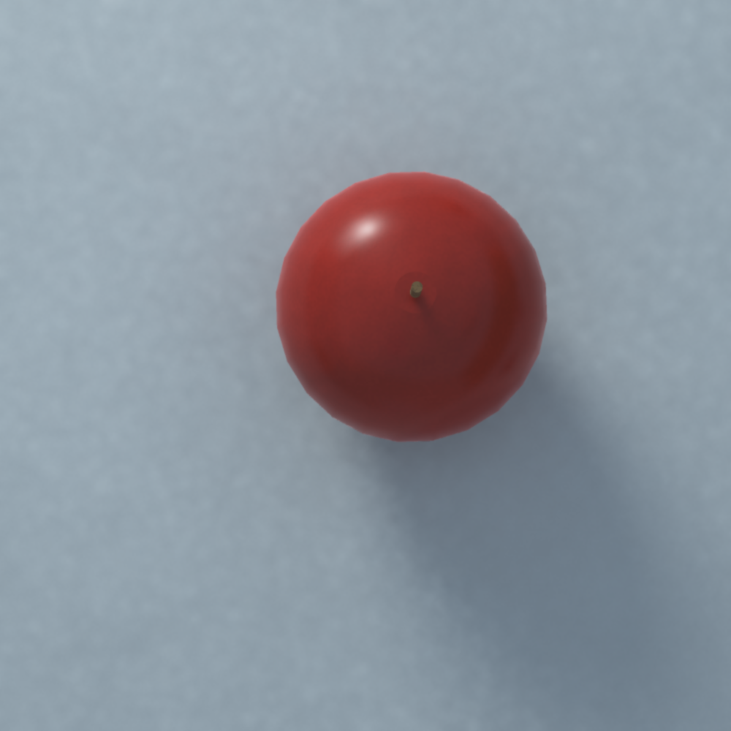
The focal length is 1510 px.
### Does the spot at pixel [91, 188] lie beyond 0.22m of the camera?
(A) Yes (B) No
(A)

### Is the spot at pixel [495, 332] farther from the camera than the spot at pixel [673, 393], or is it the other way around?
(A) the spot at pixel [673, 393] (B) the spot at pixel [495, 332]
(A)

### How far is the spot at pixel [426, 434] from where the picture was taken?
(A) 0.368m (B) 0.791m (C) 1.702m
(A)

### please estimate depth for the spot at pixel [332, 314]
(A) 0.245m (B) 0.353m
(B)

### Give me the depth of the spot at pixel [428, 608].
(A) 0.121m (B) 0.221m (C) 0.405m
(C)

